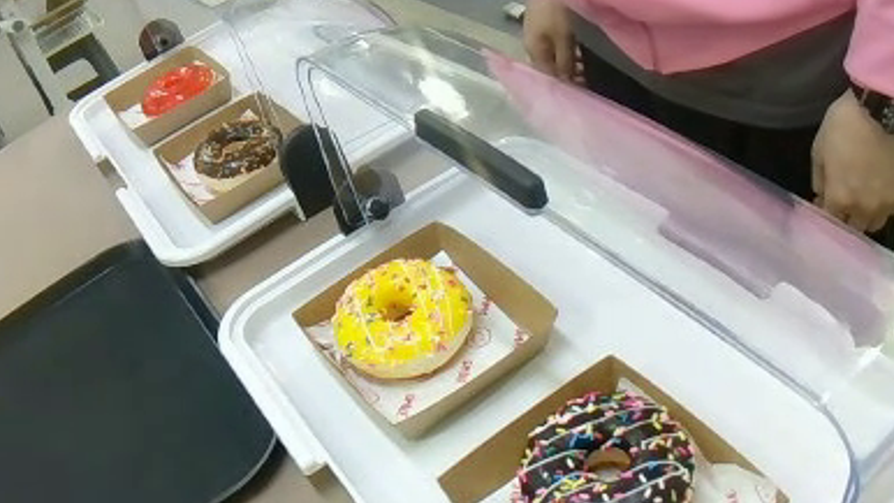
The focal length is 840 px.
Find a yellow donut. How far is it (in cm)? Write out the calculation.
Position in the image: (399, 325)
Opposite edges: (334, 319), (471, 319)
Apparent span = 471 - 334 = 137 px
Real span ~ 9.2 cm
Depth = focal length * real span / apparent span = 840 * 9.2 / 137 = 56.4 cm
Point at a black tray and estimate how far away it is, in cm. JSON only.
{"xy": [96, 425], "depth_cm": 61.0}
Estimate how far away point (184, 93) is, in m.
0.893
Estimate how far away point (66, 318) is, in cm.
71.8
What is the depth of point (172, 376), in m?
0.622
